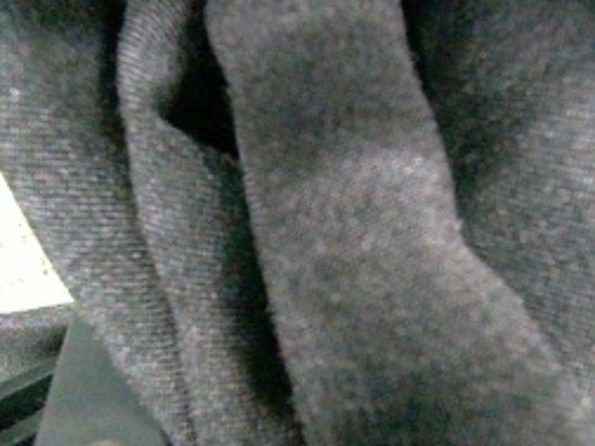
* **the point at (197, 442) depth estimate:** 6.0 centimeters
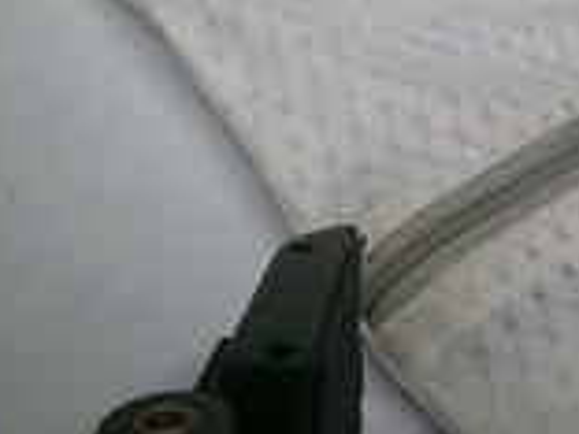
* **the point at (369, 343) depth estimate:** 13.2 centimeters
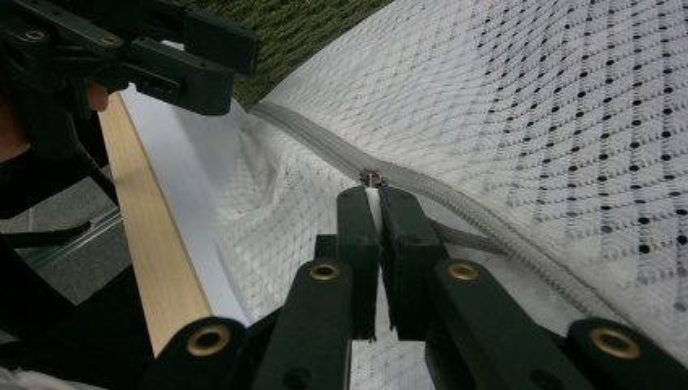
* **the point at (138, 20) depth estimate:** 17.9 centimeters
